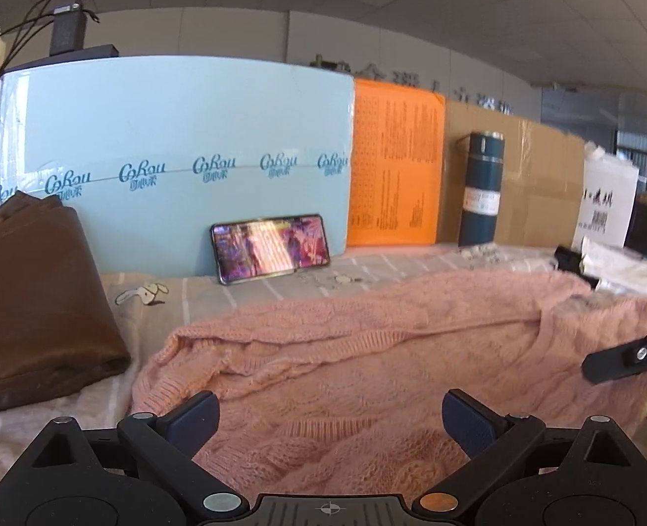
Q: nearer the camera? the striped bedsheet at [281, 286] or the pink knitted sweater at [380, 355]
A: The pink knitted sweater.
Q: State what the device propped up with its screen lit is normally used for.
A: Making calls, messaging and using apps
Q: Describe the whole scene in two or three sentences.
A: A pink knitted garment is spread over a patterned cloth in front of a robot gripper's two dark jaws. Behind it, a phone with a lit screen leans against a large light blue panel, next to an orange panel, a dark cylindrical bottle and a cardboard box. A folded brown item lies on the left, and a pale wall and ceiling are visible in the background.
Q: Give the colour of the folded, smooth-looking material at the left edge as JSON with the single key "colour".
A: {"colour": "brown"}
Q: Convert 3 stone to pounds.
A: 42 pounds
